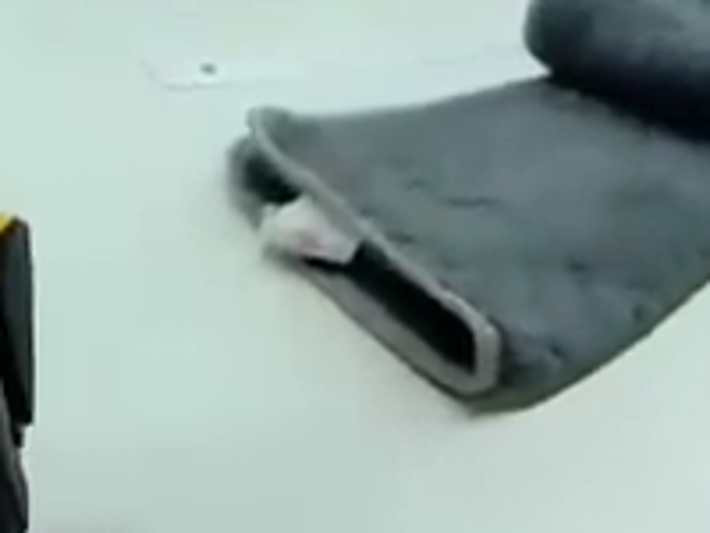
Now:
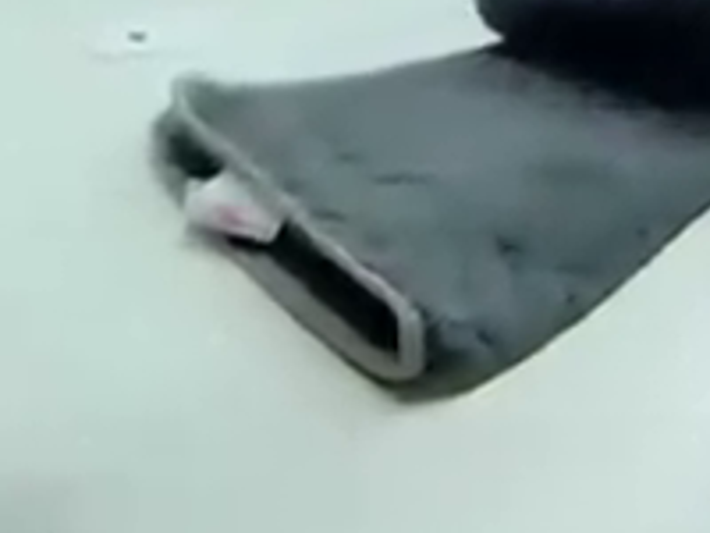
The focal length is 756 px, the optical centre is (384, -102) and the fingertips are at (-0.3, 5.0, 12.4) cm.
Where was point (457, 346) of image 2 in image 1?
[530, 360]
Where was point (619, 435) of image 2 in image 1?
[681, 443]
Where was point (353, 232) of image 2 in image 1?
[427, 253]
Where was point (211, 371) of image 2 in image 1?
[282, 387]
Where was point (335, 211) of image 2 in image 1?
[409, 233]
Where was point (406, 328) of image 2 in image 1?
[482, 343]
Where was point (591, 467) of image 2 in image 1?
[653, 473]
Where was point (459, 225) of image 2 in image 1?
[528, 246]
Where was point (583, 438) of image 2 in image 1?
[647, 446]
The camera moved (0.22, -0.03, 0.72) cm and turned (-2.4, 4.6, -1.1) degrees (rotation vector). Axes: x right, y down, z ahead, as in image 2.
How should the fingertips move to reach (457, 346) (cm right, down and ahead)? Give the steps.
Same point in image 1: (530, 360)
Lens distortion: too large to triangulate
Depth ~ 16.5 cm
Right of the camera ~ 1.8 cm
Down from the camera ~ 11.2 cm
From the fingertips = (right, down, depth) - fingertips = (1.8, 11.2, 16.5) - (-0.3, 5.0, 12.4) = (2.1, 6.2, 4.1) cm
Between the fingers? no
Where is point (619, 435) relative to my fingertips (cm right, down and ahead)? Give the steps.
Same point in image 1: (681, 443)
Lens distortion: too large to triangulate
Depth ~ 14.2 cm
Right of the camera ~ 5.7 cm
Down from the camera ~ 13.0 cm
From the fingertips = (right, down, depth) - fingertips = (5.7, 13.0, 14.2) - (-0.3, 5.0, 12.4) = (6.0, 8.0, 1.8) cm
Between the fingers? no
